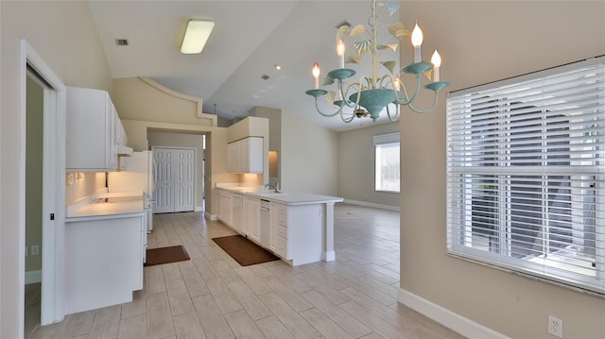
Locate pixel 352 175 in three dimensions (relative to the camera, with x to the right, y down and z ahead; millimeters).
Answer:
(1880, 215, 10656)

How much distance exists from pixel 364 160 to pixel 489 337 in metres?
8.19

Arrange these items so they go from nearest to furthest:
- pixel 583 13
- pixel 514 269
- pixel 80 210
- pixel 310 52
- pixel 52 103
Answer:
pixel 583 13 → pixel 514 269 → pixel 52 103 → pixel 80 210 → pixel 310 52

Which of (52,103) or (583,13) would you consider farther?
(52,103)

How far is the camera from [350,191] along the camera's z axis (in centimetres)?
1076

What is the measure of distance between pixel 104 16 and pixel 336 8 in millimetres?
3150

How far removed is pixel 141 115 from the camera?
6320 millimetres

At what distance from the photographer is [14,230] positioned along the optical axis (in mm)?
1614

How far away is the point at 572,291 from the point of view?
167cm

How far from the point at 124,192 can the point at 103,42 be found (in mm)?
2867

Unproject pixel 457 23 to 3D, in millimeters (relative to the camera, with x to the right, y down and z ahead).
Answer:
(1246, -1181, 2268)

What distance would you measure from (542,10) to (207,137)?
6.90 meters

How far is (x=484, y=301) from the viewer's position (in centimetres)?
208

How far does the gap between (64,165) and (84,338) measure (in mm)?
1427

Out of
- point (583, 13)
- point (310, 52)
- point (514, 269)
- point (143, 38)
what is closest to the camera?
point (583, 13)

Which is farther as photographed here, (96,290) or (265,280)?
(265,280)

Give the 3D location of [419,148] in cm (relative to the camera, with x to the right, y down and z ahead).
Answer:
(106, -19, 256)

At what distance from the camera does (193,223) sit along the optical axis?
22.4ft

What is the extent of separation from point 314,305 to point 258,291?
2.18 ft

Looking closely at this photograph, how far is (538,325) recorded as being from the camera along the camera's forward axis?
5.95 feet

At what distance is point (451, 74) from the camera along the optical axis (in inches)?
90.8

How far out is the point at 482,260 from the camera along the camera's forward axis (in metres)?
2.09
